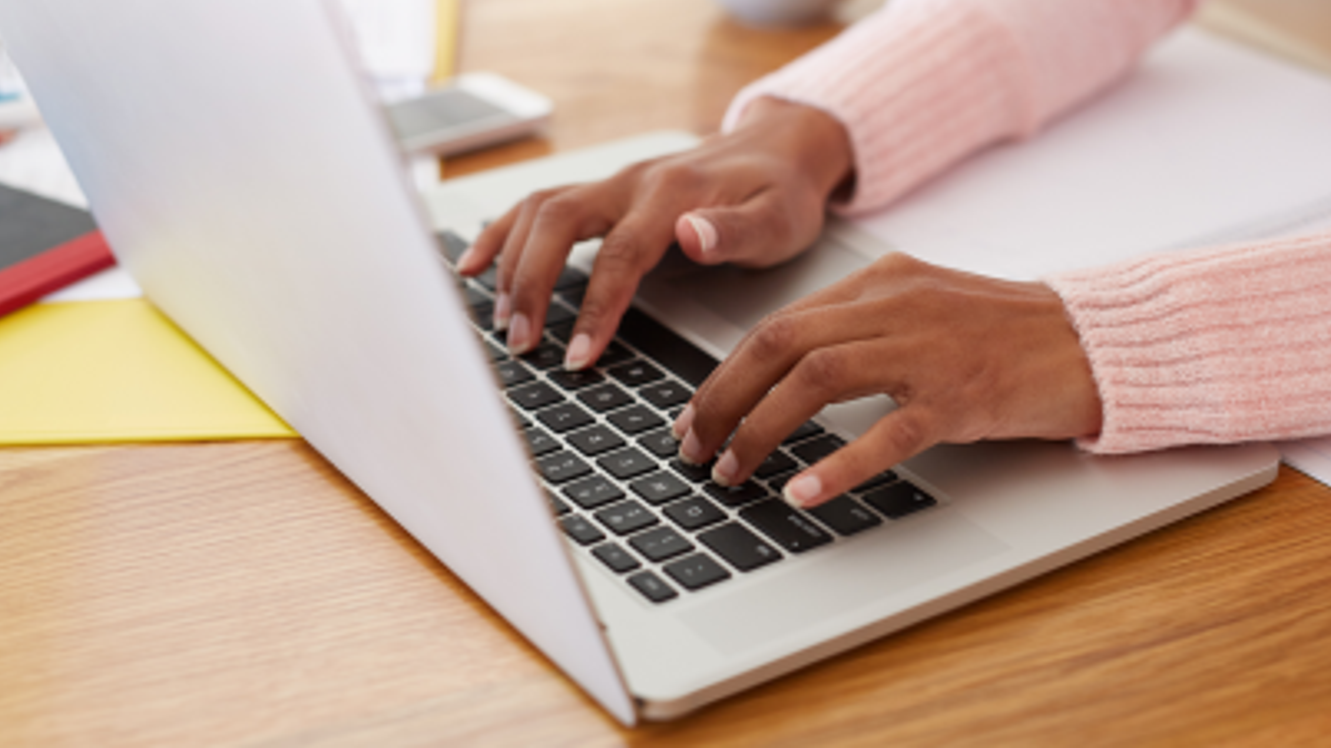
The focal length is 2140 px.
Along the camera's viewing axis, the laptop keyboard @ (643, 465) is 85.2 cm out.
